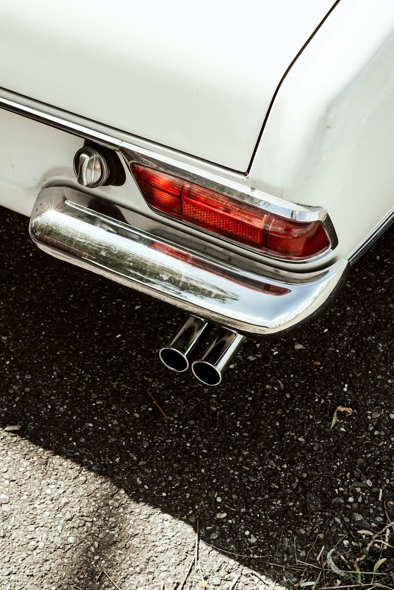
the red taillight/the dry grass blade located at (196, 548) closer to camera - The red taillight.
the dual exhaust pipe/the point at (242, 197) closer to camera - The point at (242, 197).
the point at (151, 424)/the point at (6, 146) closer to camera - The point at (6, 146).
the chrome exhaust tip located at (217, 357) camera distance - 1.36 m.
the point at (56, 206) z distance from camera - 1.31 m.
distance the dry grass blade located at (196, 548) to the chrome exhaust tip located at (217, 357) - 0.34 m.
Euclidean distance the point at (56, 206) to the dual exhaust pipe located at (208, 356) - 0.35 m.
